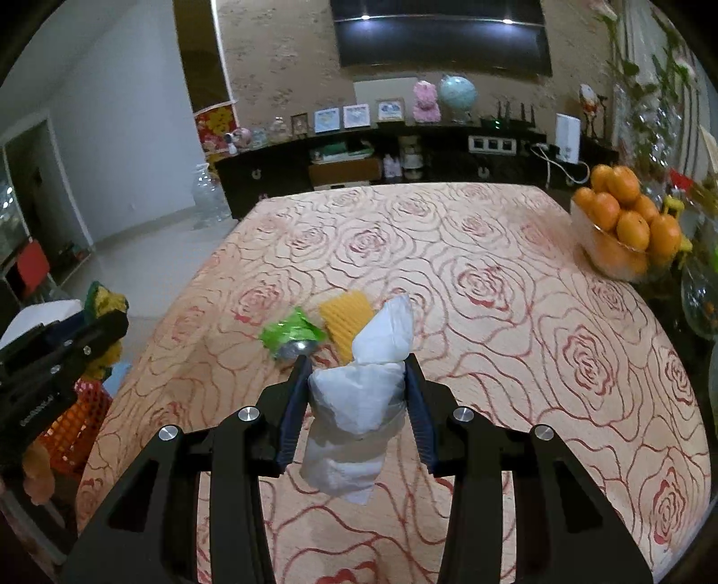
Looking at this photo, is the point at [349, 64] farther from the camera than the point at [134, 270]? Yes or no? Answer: no
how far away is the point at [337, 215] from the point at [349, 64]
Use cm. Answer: 126.7 cm
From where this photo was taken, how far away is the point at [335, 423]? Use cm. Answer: 9.6 cm
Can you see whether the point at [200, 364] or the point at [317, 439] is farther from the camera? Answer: the point at [200, 364]
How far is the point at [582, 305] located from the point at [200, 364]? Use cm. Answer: 41.6 cm
